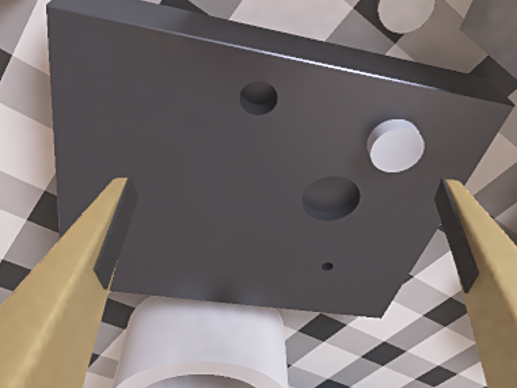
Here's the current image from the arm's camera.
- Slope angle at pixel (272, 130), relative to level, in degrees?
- 0°
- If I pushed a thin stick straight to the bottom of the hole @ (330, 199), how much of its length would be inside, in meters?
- 0.006 metres
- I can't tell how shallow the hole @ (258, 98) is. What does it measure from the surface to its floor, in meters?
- 0.009 metres
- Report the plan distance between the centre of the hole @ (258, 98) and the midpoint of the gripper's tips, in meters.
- 0.007 metres
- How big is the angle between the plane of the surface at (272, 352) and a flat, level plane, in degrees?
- 90°
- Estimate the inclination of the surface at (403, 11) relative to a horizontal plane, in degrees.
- 0°
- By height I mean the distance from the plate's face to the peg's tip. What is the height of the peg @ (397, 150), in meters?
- 0.007 metres
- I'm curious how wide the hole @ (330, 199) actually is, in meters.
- 0.026 metres
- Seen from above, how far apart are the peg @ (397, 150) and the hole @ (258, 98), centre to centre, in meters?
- 0.057 metres
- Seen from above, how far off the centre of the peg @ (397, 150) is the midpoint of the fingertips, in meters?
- 0.051 metres
